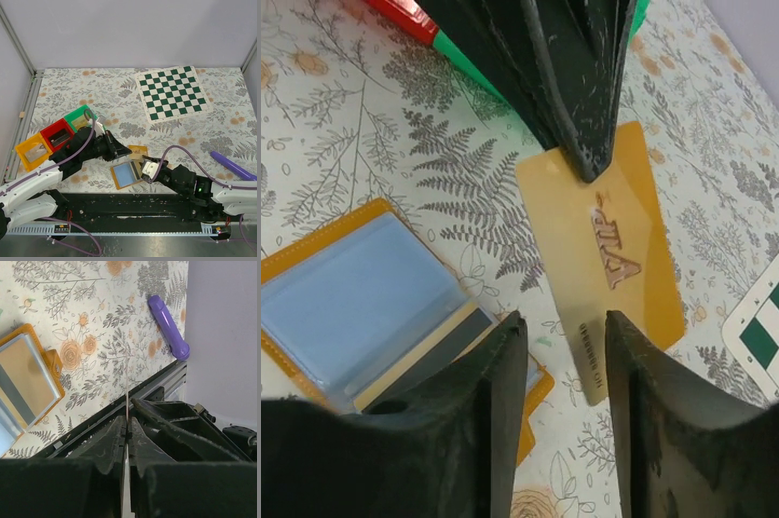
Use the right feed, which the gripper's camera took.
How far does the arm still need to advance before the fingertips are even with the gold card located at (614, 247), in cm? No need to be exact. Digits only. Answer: 2
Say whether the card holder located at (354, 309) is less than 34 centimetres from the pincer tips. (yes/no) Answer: Yes.
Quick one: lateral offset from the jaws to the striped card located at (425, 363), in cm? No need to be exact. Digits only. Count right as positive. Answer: -7
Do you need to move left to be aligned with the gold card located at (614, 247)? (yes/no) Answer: No.
